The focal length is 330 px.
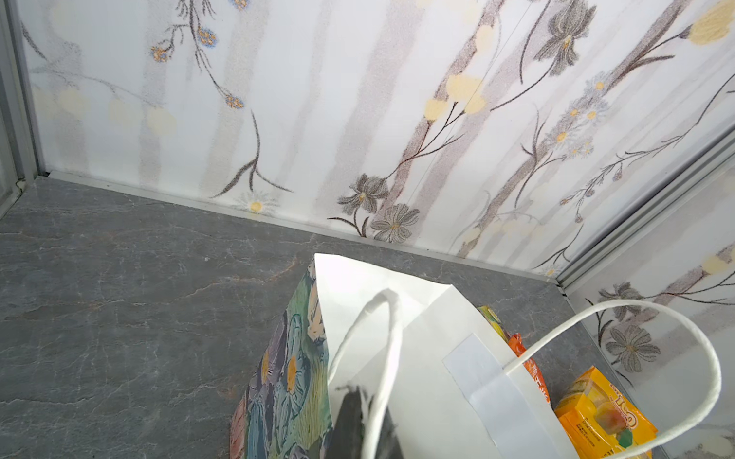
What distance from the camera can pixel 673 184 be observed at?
76.1cm

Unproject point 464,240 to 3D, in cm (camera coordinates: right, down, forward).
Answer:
(23.3, 2.4, 78.3)

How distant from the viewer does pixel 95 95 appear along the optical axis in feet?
1.400

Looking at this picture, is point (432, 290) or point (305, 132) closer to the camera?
point (432, 290)

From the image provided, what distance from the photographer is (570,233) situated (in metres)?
0.856

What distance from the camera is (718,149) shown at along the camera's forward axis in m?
0.704

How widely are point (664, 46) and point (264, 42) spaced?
0.656 metres

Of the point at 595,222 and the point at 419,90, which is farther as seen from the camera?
the point at 595,222

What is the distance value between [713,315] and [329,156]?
33.43 inches

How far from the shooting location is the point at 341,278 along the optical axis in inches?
8.24

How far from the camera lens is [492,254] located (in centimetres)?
84.2

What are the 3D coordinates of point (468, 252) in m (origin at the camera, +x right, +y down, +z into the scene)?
(0.253, 0.053, 0.818)

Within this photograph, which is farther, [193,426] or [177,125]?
[177,125]

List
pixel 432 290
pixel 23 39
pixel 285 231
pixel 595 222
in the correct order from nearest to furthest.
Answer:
1. pixel 432 290
2. pixel 23 39
3. pixel 285 231
4. pixel 595 222

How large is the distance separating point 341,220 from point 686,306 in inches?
30.69

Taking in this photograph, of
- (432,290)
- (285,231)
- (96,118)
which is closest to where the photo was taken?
(432,290)

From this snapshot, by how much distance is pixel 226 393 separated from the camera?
0.377 metres

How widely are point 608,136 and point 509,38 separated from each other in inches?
13.26

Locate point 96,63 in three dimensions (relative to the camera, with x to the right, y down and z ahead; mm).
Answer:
(-340, -196, 404)

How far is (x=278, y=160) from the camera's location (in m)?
0.550

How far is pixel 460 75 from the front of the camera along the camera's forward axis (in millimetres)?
515

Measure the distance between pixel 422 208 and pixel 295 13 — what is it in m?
0.411

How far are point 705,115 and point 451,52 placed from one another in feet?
1.962
